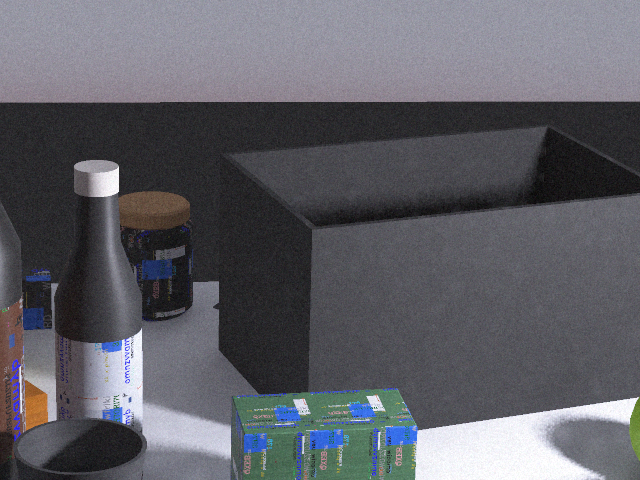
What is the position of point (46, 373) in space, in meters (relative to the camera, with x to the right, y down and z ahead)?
(-0.220, 0.107, 1.537)

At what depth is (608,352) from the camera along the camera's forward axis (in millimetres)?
1496

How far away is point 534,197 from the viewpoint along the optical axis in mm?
1657

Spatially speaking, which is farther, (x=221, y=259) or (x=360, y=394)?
(x=221, y=259)

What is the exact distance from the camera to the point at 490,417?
1.473 metres

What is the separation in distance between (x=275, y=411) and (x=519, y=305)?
258mm

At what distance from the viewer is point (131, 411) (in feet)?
4.353

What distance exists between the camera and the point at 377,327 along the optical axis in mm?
1409

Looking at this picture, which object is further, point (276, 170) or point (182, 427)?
point (276, 170)

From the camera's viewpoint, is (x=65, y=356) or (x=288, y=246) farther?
(x=288, y=246)

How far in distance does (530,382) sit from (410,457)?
9.20 inches

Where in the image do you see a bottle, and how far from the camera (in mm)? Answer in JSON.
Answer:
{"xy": [98, 309], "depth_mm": 1290}

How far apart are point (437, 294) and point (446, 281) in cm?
1.2

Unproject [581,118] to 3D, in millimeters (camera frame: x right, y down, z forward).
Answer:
(809, -376, 5922)

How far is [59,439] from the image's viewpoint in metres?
1.269

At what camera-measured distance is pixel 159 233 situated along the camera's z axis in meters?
1.621

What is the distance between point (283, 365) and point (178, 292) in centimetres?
22.4

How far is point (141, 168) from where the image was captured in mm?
5306
